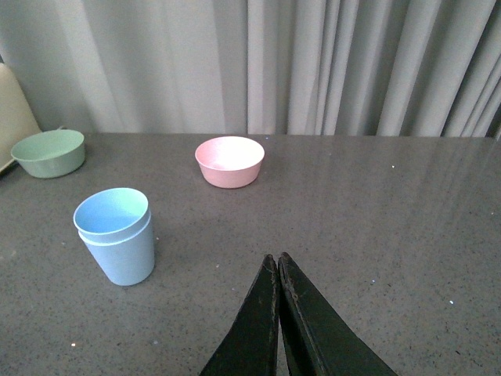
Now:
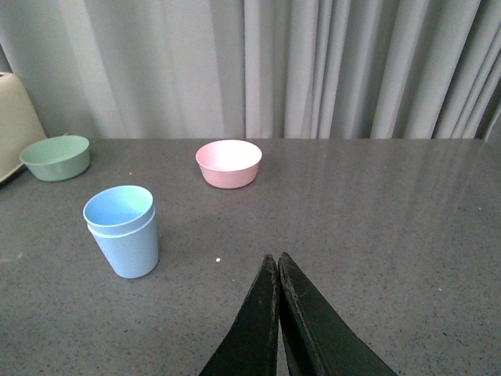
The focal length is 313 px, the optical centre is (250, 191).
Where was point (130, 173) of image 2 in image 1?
[126, 170]
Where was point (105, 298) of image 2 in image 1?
[97, 307]
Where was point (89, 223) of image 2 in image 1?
[80, 230]
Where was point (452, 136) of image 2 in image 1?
[463, 134]
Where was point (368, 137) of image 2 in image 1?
[374, 134]
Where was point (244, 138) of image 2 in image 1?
[246, 133]
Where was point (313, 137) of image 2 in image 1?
[318, 133]
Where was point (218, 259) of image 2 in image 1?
[217, 266]
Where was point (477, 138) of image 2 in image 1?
[488, 136]
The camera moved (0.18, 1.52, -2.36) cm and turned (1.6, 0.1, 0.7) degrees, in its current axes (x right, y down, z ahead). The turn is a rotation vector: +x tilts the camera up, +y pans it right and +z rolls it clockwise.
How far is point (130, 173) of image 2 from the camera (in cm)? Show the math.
In image 1: (126, 170)
Lens distortion: small
Corrected for the turn = (126, 170) rotated by (-1.6, -0.1, -0.7) degrees = (125, 180)
Parallax in y = 180 - 173 = 7 px, too small to triangulate
Estimated depth ~ 61.0 cm
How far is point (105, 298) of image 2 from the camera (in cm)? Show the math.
In image 1: (97, 307)
Lens distortion: small
Corrected for the turn = (97, 307) rotated by (-1.6, -0.1, -0.7) degrees = (96, 319)
Parallax in y = 319 - 298 = 21 px
Pixels from centre = 319 - 191 = 128 px
Depth = (focal length * move down - pixels from centre * move ahead) / parallax = (313 * 1.52 - 128 * (-2.36)) / 21 = (475.76 - (-302.08)) / 21 = 777.84 / 21 = 37.0 cm
